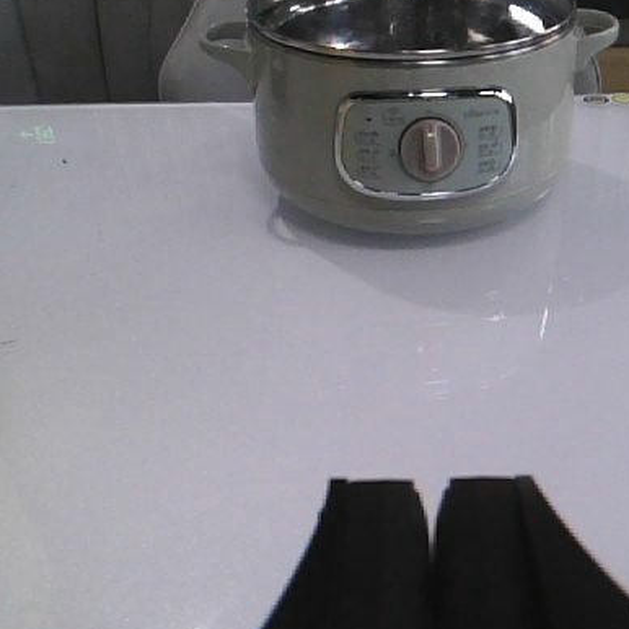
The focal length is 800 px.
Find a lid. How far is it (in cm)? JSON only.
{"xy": [478, 7], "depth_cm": 57.7}
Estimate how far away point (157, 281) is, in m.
0.556
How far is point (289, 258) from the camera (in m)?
0.580
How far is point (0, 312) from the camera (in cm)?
52.8
